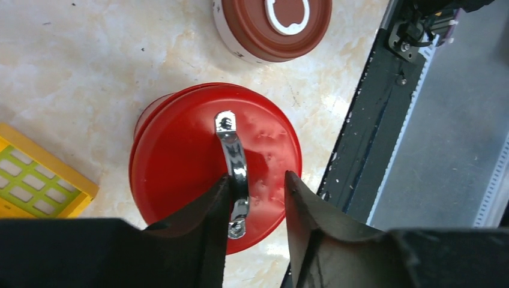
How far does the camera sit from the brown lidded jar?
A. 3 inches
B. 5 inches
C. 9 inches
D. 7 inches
C
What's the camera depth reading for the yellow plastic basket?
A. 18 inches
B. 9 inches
B
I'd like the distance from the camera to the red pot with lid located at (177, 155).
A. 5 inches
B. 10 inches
A
